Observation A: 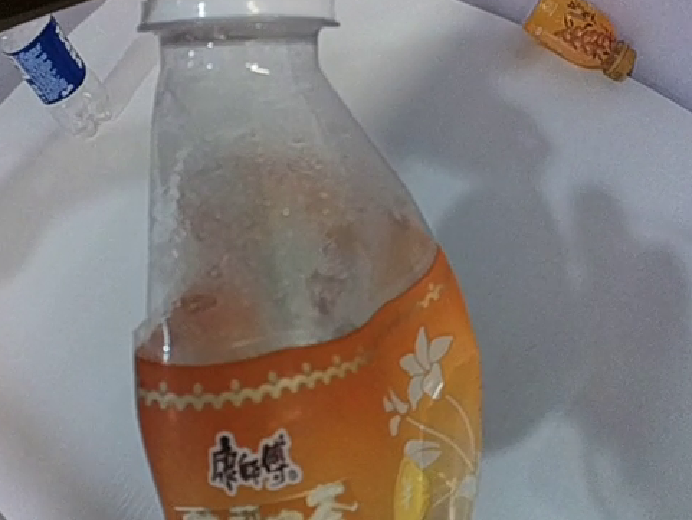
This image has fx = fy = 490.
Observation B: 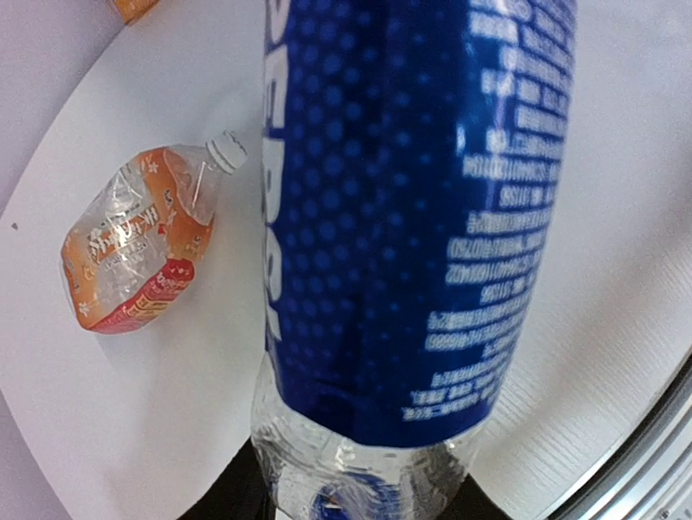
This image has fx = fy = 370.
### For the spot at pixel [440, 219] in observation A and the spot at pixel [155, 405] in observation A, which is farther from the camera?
spot at pixel [440, 219] in observation A

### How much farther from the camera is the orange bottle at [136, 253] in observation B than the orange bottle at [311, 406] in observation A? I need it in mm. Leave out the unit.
203

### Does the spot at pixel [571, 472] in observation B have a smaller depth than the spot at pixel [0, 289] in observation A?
yep

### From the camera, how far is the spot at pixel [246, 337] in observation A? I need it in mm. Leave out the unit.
52

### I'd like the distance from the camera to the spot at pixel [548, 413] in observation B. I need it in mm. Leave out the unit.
223

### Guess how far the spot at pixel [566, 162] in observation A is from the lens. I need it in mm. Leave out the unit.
405

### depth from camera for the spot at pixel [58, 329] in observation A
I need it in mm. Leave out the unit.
381

